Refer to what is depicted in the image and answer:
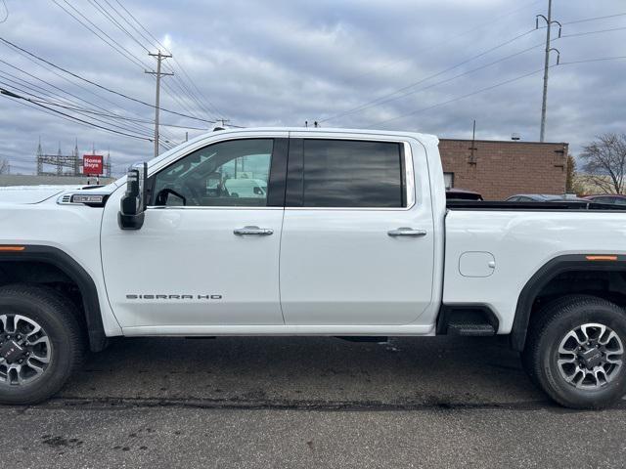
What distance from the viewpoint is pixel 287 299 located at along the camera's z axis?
3.55 meters

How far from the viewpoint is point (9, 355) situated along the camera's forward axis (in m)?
3.50

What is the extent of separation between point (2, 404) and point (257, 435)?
191cm

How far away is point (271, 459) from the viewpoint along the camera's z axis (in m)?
3.00

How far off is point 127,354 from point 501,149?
2530 centimetres

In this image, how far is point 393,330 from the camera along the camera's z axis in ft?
12.1

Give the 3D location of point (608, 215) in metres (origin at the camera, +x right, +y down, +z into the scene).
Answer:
(2.14, -0.14, 3.59)

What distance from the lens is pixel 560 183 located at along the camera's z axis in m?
26.8

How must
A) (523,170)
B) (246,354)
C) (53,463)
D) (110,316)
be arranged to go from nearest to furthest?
(53,463) < (110,316) < (246,354) < (523,170)

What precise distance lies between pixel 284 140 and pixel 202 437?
2137 millimetres

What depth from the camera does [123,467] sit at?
2.89m

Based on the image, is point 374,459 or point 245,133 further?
point 245,133

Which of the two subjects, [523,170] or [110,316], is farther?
[523,170]

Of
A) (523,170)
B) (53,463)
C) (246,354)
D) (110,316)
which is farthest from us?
(523,170)

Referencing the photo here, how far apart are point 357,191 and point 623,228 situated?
192 cm

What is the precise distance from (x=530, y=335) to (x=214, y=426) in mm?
2412

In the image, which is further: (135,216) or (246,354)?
(246,354)

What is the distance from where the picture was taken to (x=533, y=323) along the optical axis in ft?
12.5

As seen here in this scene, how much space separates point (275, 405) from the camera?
3.75m

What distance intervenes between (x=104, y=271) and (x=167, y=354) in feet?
5.29

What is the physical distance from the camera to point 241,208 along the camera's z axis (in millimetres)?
3531

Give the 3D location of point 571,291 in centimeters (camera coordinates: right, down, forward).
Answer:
(199, 44, 384)

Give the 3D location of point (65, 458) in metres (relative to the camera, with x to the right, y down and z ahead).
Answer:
(-1.48, 1.34, 2.97)
